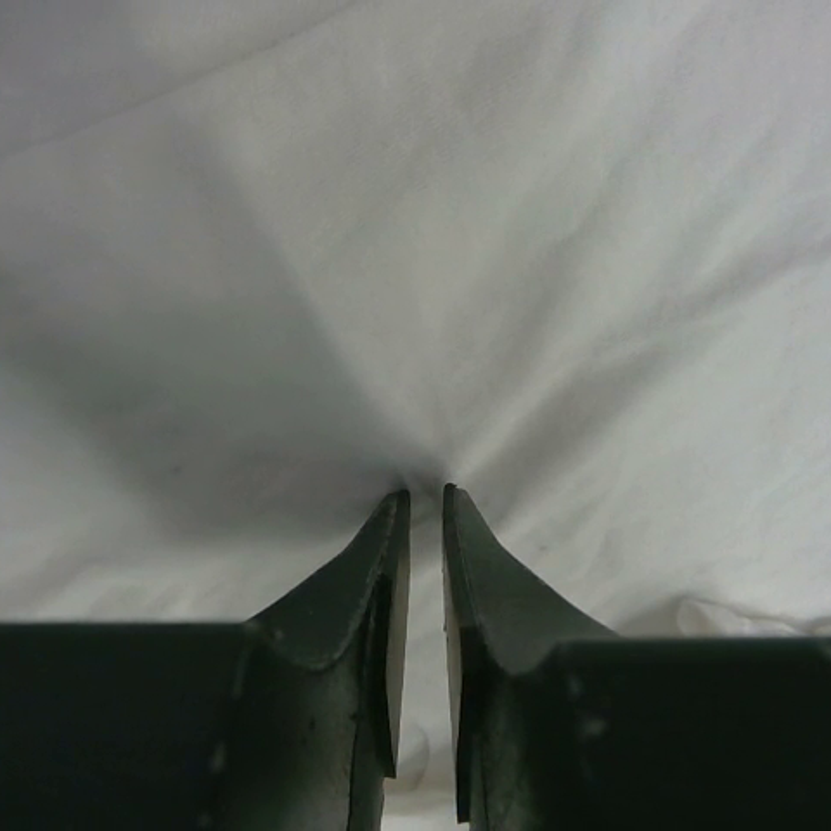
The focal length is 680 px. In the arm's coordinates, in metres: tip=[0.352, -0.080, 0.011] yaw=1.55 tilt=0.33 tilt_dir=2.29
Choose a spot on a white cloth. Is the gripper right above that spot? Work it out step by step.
White cloth: at (225, 269)
Where the gripper would land: (419, 493)
Error right in the picture ≈ -0.031 m
Error up in the picture ≈ 0.059 m
Picture right, in the arm's axes = (cos(yaw), sin(yaw)) = (cos(1.55), sin(1.55)) = (0.021, 1.000)
Picture up, in the arm's axes = (-sin(yaw), cos(yaw)) = (-1.000, 0.021)
Move = error right · picture right + error up · picture up = -0.031 · (0.021, 1.000) + 0.059 · (-1.000, 0.021) = (-0.060, -0.030) m
Goal = tip + move = (0.352, -0.080) + (-0.060, -0.030) = (0.292, -0.110) m
Distance to move = √((-0.060)² + (-0.030)²) = 0.067 m
Lined up (within 0.02 m)? 0.067 ≥ 0.02, so no
